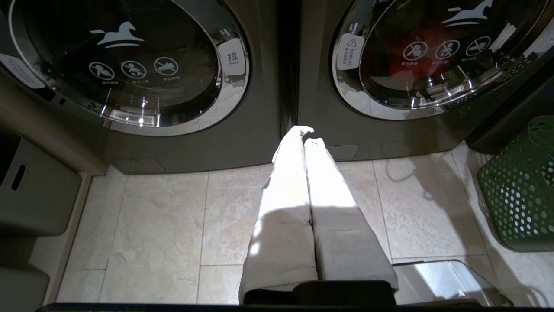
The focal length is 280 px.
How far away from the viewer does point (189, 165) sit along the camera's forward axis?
3.668 ft

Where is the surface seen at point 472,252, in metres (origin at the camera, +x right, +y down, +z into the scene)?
(0.689, 0.332, 0.989)

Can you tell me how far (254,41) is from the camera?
634 mm

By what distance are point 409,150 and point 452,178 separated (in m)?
0.21

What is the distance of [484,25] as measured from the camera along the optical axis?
2.048 feet

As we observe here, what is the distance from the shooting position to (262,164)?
46.78 inches

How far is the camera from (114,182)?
3.864 ft

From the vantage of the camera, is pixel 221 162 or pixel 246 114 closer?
pixel 246 114

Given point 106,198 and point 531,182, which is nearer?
point 531,182

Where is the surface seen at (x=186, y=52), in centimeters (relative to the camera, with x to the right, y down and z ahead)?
(-20.2, -23.7, 64.1)

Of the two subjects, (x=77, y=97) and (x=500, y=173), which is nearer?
(x=77, y=97)

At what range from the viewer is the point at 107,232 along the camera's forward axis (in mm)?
1082

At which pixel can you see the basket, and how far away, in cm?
[519,203], 88.7 cm

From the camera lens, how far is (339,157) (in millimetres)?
1130

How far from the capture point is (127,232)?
1.08 m

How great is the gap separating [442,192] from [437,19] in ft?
2.37

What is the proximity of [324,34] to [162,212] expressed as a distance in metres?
0.88

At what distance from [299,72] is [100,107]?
0.54 meters
